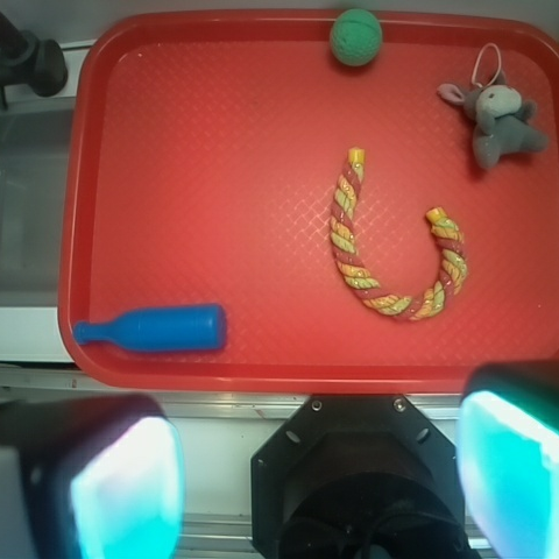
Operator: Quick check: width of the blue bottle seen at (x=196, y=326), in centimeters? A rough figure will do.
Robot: roughly 3 centimeters
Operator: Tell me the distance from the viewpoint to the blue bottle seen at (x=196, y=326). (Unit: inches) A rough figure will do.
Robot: roughly 10 inches
